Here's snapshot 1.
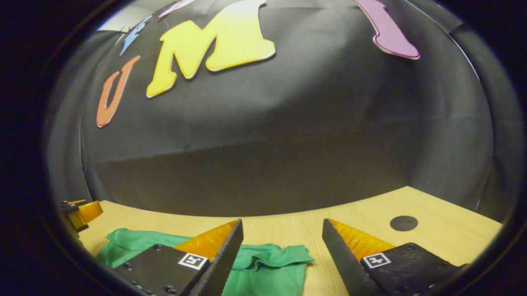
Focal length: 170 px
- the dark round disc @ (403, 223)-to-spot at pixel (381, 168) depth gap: 4.1 inches
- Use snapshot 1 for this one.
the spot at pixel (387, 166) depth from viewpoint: 10.5 inches
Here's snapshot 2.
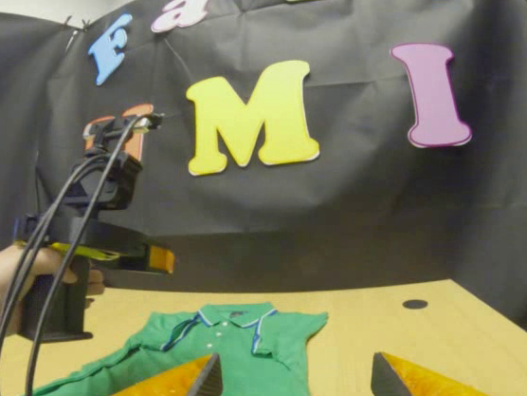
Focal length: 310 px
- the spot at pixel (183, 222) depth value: 30.7 inches
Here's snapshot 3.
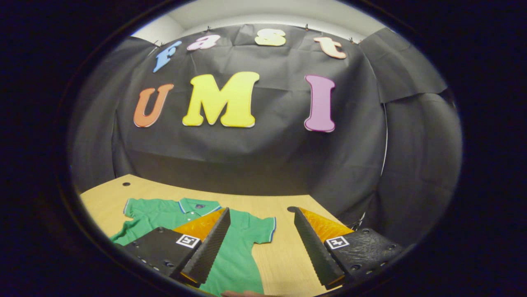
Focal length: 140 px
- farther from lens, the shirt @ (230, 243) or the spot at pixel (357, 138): The spot at pixel (357, 138)
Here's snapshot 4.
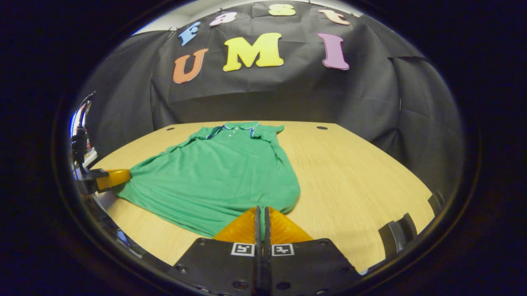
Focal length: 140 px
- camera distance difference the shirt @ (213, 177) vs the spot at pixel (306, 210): 3.1 inches
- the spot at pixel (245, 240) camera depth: 2.9 inches
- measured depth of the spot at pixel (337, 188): 7.6 inches
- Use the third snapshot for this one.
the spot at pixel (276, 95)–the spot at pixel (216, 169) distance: 18.1 inches
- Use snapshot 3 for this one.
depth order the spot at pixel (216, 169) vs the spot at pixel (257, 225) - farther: The spot at pixel (216, 169)
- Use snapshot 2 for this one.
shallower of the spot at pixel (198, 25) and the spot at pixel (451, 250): The spot at pixel (451, 250)
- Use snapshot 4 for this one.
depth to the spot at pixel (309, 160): 11.5 inches
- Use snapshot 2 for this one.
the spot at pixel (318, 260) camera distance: 28.2 inches
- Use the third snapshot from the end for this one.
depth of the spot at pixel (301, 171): 28.0 inches
